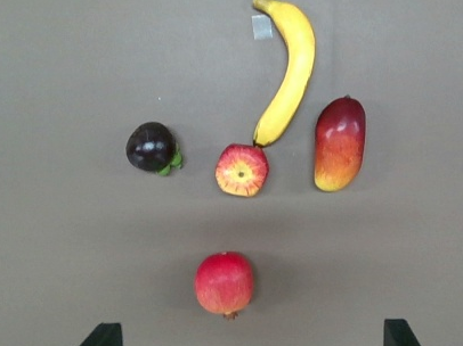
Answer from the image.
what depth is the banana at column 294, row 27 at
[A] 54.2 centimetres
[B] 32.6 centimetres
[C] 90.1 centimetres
[A]
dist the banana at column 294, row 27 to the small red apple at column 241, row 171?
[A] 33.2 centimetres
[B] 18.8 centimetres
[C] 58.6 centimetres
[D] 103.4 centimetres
[B]
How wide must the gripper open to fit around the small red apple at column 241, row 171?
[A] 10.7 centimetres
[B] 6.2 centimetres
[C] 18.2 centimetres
[B]
